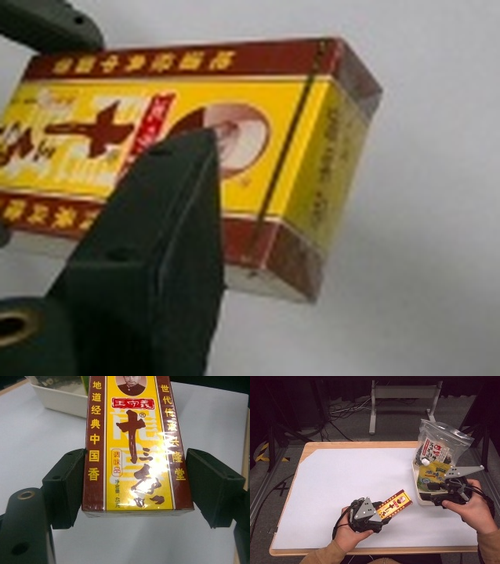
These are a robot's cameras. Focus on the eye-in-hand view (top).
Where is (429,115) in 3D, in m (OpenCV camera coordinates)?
(0.078, -0.032, 0.319)

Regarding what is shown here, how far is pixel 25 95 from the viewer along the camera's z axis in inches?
9.37

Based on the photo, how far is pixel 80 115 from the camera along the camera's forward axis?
21.8 centimetres

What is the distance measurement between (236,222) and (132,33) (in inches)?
9.17

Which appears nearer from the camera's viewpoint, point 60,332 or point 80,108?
point 60,332

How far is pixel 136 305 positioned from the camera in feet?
0.233

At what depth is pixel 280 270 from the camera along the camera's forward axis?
16.6 centimetres

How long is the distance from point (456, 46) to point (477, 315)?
128 millimetres

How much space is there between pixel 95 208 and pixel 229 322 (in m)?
0.112

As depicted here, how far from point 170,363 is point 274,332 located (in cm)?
21.7

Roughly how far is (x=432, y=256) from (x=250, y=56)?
0.134 meters

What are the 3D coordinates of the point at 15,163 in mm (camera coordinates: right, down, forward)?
(-67, -8, 226)

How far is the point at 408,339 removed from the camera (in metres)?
0.276

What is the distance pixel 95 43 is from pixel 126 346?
0.564ft

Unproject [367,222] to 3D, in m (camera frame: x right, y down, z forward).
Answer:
(0.048, 0.014, 0.302)

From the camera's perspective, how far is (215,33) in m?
0.370

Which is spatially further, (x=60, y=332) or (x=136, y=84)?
(x=136, y=84)

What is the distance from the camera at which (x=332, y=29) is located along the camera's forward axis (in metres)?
0.354

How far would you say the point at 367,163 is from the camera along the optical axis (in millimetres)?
315

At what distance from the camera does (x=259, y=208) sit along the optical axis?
0.169 meters
